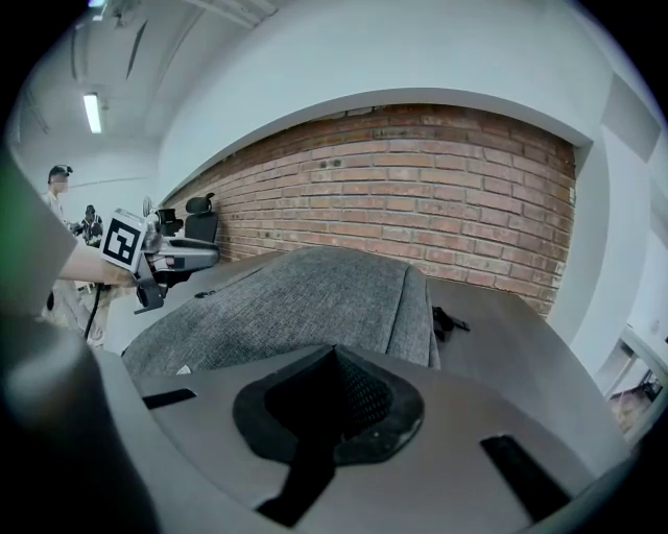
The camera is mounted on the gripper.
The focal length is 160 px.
Query: how far away is the black chair at (200, 225) from the camera in this shot
Measure in cm.
Result: 101.3 cm
Query: quick check: the point at (236, 218) or the point at (313, 154) closer to cam?
Result: the point at (313, 154)
Query: I want the one farther from the camera, the point at (189, 284) or the point at (344, 210).
Result: the point at (344, 210)
Query: Estimate the distance that separates the point at (457, 350) and the black chair at (200, 225). Measure in cm.
Result: 161.1 cm
